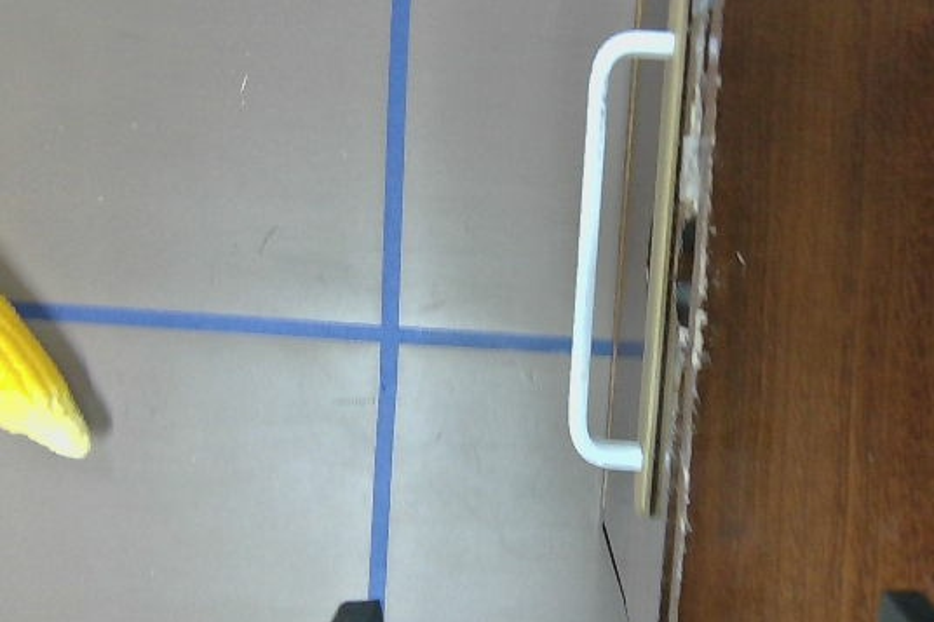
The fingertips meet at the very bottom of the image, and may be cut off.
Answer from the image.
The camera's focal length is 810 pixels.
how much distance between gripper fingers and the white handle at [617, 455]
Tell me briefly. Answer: About 16.1 centimetres from the white handle at [617, 455].
